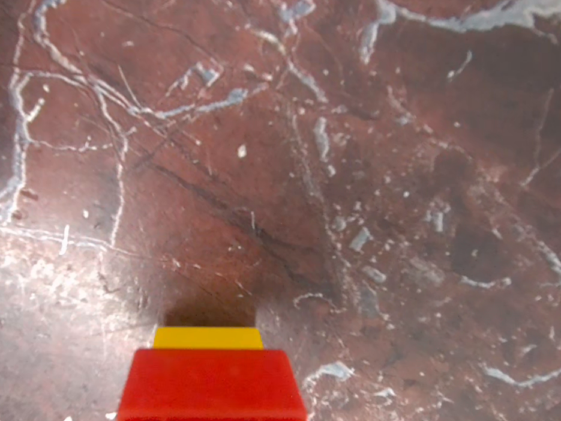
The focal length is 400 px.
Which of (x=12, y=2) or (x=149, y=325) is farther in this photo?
(x=149, y=325)

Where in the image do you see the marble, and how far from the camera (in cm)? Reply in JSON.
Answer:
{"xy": [450, 129], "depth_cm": 12.8}

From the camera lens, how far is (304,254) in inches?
5.04

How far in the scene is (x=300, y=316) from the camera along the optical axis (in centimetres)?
13.2

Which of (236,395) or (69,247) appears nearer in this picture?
(236,395)

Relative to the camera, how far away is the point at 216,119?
0.114 m

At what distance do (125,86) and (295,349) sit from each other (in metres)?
0.092

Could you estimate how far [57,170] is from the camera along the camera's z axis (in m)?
0.108

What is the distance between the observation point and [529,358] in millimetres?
151

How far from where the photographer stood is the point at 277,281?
0.421ft

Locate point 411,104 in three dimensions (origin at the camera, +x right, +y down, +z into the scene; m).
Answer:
(0.035, -0.027, 0.125)

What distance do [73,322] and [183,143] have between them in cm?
6.4

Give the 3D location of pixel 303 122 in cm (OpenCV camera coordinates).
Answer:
(0.5, -2.3, 11.9)

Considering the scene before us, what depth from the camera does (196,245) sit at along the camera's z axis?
0.396ft

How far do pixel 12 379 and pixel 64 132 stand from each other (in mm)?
79

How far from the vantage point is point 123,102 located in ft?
0.356

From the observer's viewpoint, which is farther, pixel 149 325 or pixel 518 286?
pixel 518 286

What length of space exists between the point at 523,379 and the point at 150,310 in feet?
0.420
